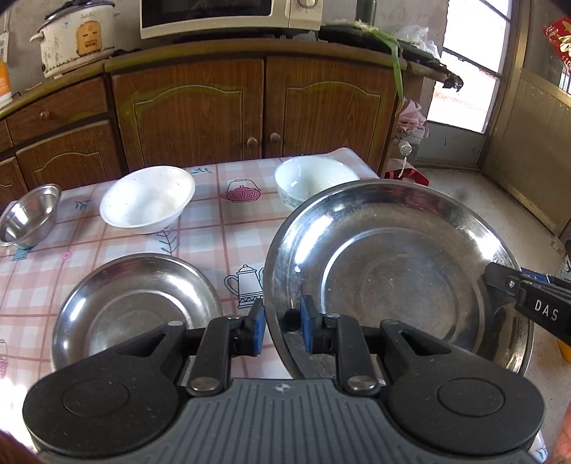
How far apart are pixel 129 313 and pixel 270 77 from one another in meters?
0.566

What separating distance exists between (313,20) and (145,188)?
0.574 m

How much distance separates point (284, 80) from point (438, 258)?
549mm

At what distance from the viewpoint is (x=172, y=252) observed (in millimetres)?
346

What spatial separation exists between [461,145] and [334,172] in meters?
1.806

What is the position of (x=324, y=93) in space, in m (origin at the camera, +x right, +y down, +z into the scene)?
(0.101, -0.378, 0.591)

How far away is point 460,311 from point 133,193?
46.7cm

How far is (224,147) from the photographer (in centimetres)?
64.0

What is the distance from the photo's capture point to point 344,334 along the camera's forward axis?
8.6 cm

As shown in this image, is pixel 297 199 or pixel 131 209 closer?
pixel 297 199

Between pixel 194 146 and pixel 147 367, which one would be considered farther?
pixel 194 146

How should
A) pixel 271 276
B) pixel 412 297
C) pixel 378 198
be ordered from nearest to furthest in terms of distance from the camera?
pixel 271 276, pixel 412 297, pixel 378 198

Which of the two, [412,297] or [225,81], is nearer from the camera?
[412,297]

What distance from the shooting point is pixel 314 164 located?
0.426 meters

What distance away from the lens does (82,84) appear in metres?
0.417

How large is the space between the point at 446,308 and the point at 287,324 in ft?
0.431

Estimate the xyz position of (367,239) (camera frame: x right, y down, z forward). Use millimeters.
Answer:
(67, -3, 211)

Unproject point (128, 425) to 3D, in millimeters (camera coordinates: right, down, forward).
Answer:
(-34, 39, 40)

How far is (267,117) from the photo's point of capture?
2.006ft

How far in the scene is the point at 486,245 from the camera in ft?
0.604

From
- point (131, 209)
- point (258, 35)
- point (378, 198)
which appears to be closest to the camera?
point (378, 198)

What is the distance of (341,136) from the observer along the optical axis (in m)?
0.687

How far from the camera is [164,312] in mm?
276
